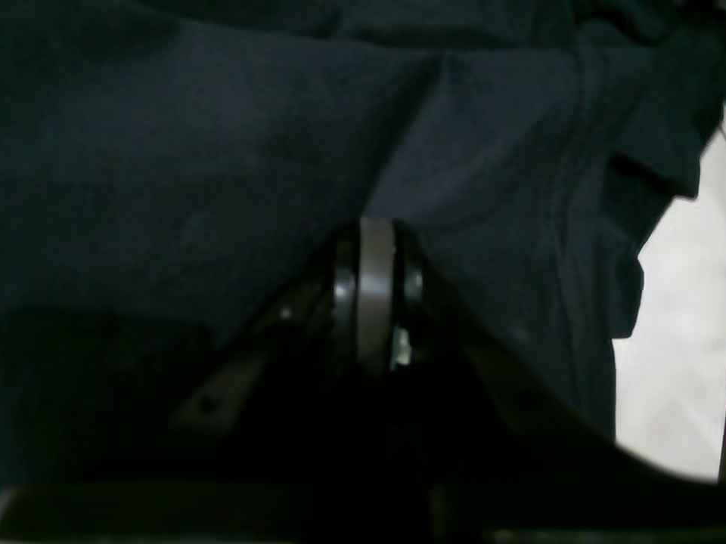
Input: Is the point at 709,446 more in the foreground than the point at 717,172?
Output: yes
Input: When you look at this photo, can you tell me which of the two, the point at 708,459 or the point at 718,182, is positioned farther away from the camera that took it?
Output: the point at 718,182
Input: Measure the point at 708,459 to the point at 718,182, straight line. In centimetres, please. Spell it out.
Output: twenty centimetres
